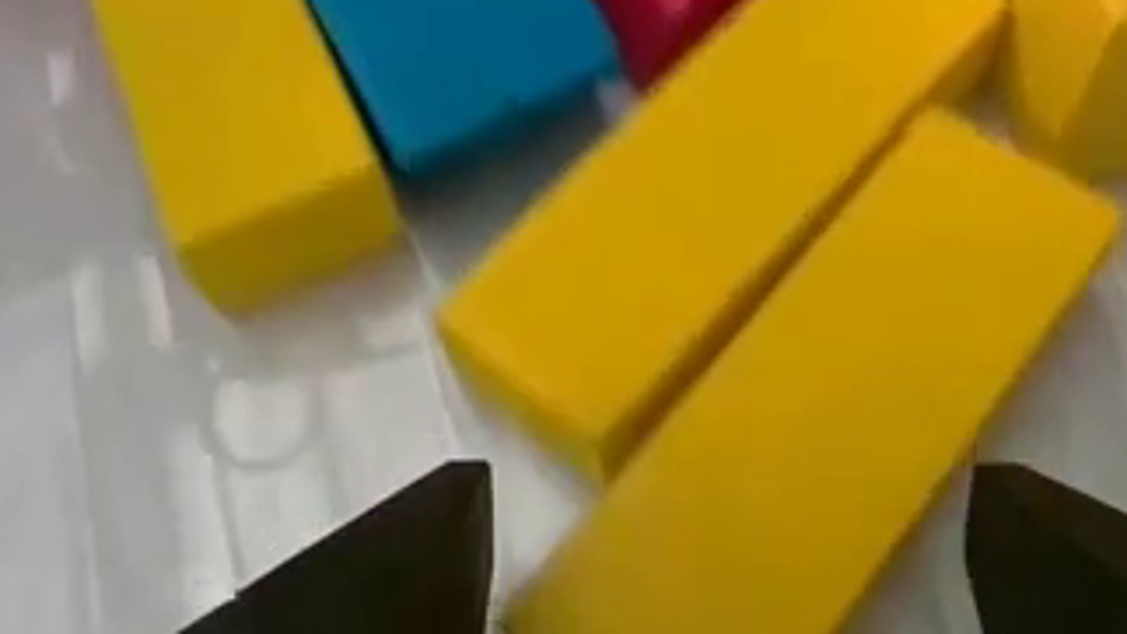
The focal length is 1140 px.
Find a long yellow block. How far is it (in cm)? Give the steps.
Location: (813, 488)
Endpoints: (709, 367), (918, 519)
Span in the image = √((918 - 709)² + (519 - 367)²) = 258 px
Real span ≈ 2.5 cm
Depth = focal length · real span / span in the image = 1140 · 2.5 / 258 = 11.0 cm
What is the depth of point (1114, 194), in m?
0.141
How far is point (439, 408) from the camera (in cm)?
13.3
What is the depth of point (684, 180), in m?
0.126
